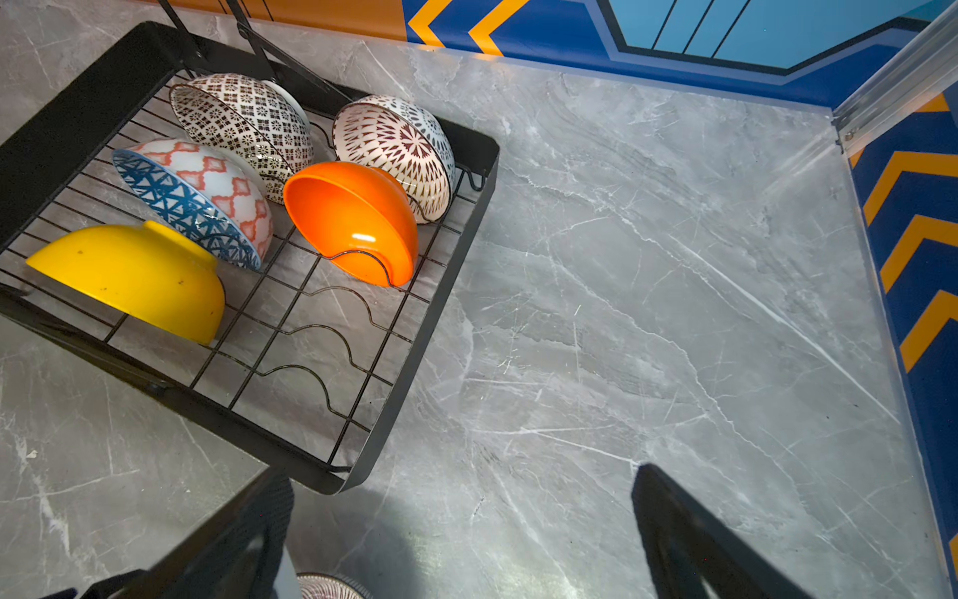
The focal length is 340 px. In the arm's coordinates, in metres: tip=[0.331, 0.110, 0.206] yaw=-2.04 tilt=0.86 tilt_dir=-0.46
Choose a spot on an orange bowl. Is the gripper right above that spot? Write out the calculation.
Orange bowl: pixel (341, 215)
Spot straight below the gripper: (471, 457)
Error right in the image ≈ -0.113 m
Error up in the image ≈ 0.177 m
Image right, in the arm's axes = (cos(yaw), sin(yaw)) = (cos(-2.04), sin(-2.04)) = (-0.452, -0.892)
Image up, in the arm's axes = (-sin(yaw), cos(yaw)) = (0.892, -0.452)
Move = error right × image right + error up × image up = -0.113 × (-0.452, -0.892) + 0.177 × (0.892, -0.452) = (0.209, 0.021) m
New position = tip + move = (0.331, 0.110) + (0.209, 0.021) = (0.540, 0.131) m
Length of the move = √(0.209² + 0.021²) = 0.210 m
Lined up (within 0.02 m)? 0.210 ≥ 0.02, so no
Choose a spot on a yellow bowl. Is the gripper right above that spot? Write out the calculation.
Yellow bowl: pixel (141, 269)
Spot straight below the gripper: (471, 457)
Error right in the image ≈ -0.221 m
Error up in the image ≈ 0.107 m
Image right, in the arm's axes = (cos(yaw), sin(yaw)) = (cos(-2.04), sin(-2.04)) = (-0.452, -0.892)
Image up, in the arm's axes = (-sin(yaw), cos(yaw)) = (0.892, -0.452)
Move = error right × image right + error up × image up = -0.221 × (-0.452, -0.892) + 0.107 × (0.892, -0.452) = (0.195, 0.149) m
New position = tip + move = (0.331, 0.110) + (0.195, 0.149) = (0.526, 0.259) m
Length of the move = √(0.195² + 0.149²) = 0.245 m
Lined up (within 0.02 m)? 0.245 ≥ 0.02, so no
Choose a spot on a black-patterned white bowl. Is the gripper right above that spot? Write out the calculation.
Black-patterned white bowl: pixel (387, 134)
Spot straight below the gripper: (471, 457)
Error right in the image ≈ -0.067 m
Error up in the image ≈ 0.215 m
Image right, in the arm's axes = (cos(yaw), sin(yaw)) = (cos(-2.04), sin(-2.04)) = (-0.452, -0.892)
Image up, in the arm's axes = (-sin(yaw), cos(yaw)) = (0.892, -0.452)
Move = error right × image right + error up × image up = -0.067 × (-0.452, -0.892) + 0.215 × (0.892, -0.452) = (0.222, -0.037) m
New position = tip + move = (0.331, 0.110) + (0.222, -0.037) = (0.553, 0.073) m
Length of the move = √(0.222² + (-0.037)²) = 0.225 m
Lined up (within 0.02 m)? 0.225 ≥ 0.02, so no
